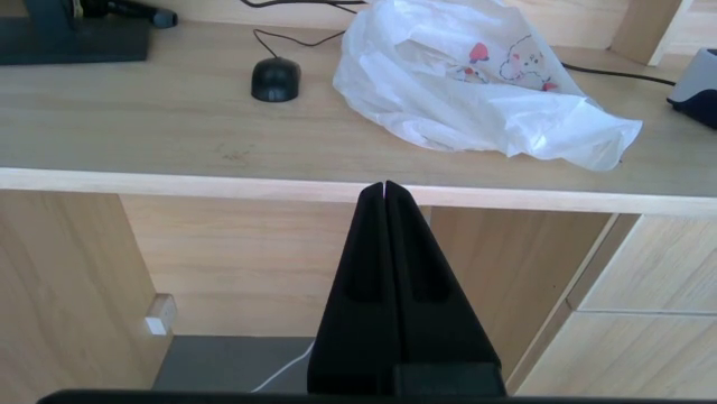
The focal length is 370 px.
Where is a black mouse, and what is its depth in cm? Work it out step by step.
Location: (277, 72)
Edge pixels: (252, 79), (299, 79)
Size in pixels = 299 - 252 = 47 px
Real size: about 4.9 cm
Distance from the camera = focal length * real size / size in pixels = 370 * 4.9 / 47 = 38.6 cm
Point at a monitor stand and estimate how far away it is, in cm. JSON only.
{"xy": [48, 38], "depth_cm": 46.2}
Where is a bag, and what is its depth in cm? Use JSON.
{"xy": [482, 55], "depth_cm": 47.5}
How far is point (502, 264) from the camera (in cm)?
50.4
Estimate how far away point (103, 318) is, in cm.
81.0
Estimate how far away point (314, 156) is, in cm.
29.2
